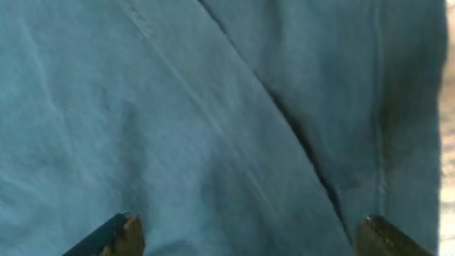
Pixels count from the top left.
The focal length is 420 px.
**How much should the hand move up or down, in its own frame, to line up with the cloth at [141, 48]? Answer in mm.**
up by 20 mm

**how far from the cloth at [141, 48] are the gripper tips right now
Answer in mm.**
84 mm

